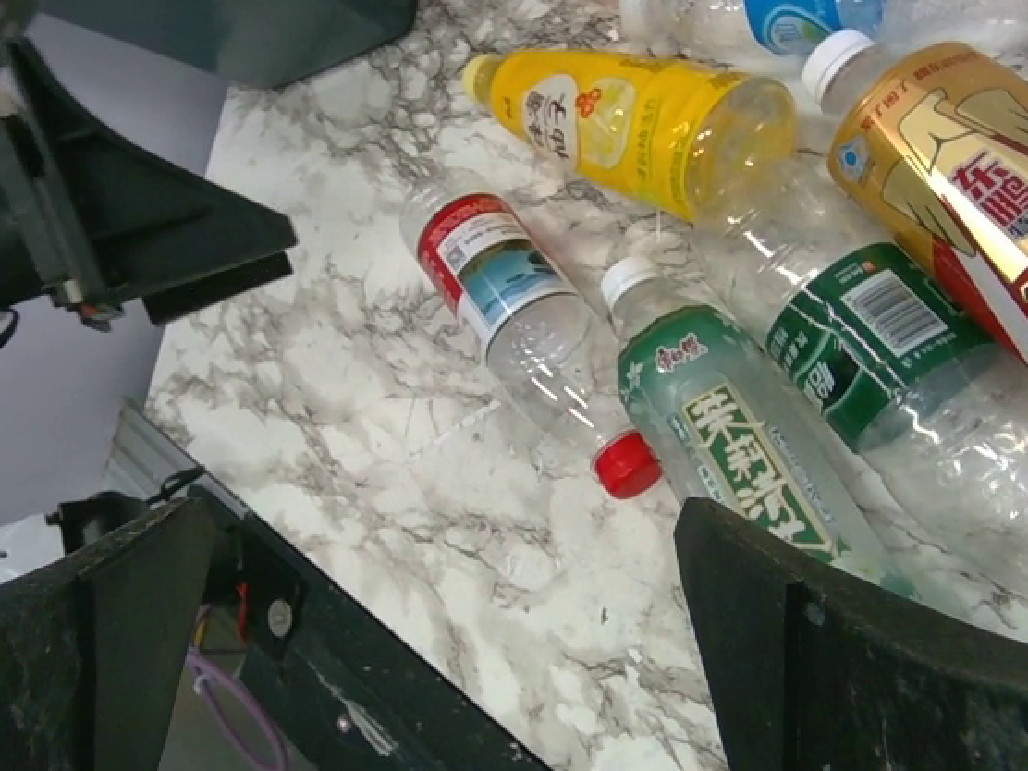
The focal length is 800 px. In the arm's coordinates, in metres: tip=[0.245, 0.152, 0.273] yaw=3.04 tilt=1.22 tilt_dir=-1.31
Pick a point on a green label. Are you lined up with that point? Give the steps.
Green label: at (869, 328)
Going straight down, the gripper lands at: (859, 536)
Error right in the image ≈ 0.021 m
Error up in the image ≈ 0.073 m
Image right, in the arm's axes = (cos(yaw), sin(yaw)) = (cos(3.04), sin(3.04)) = (-0.995, 0.101)
Image up, in the arm's axes = (-sin(yaw), cos(yaw)) = (-0.101, -0.995)
Move = error right × image right + error up × image up = 0.021 × (-0.995, 0.101) + 0.073 × (-0.101, -0.995) = (-0.028, -0.071) m
Goal = tip + move = (0.245, 0.152) + (-0.028, -0.071) = (0.217, 0.081) m
Distance to move = √((-0.028)² + (-0.071)²) = 0.076 m
Lined up (within 0.02 m)? 0.076 ≥ 0.02, so no
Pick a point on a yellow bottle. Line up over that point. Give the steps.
Yellow bottle: at (657, 124)
Going straight down, the gripper lands at: (859, 536)
Error right in the image ≈ -0.055 m
Error up in the image ≈ 0.180 m
Image right, in the arm's axes = (cos(yaw), sin(yaw)) = (cos(3.04), sin(3.04)) = (-0.995, 0.101)
Image up, in the arm's axes = (-sin(yaw), cos(yaw)) = (-0.101, -0.995)
Move = error right × image right + error up × image up = -0.055 × (-0.995, 0.101) + 0.180 × (-0.101, -0.995) = (0.037, -0.185) m
Goal = tip + move = (0.245, 0.152) + (0.037, -0.185) = (0.282, -0.033) m
Distance to move = √(0.037² + (-0.185)²) = 0.189 m
Lined up before moving (within 0.02 m)? 0.189 ≥ 0.02, so no
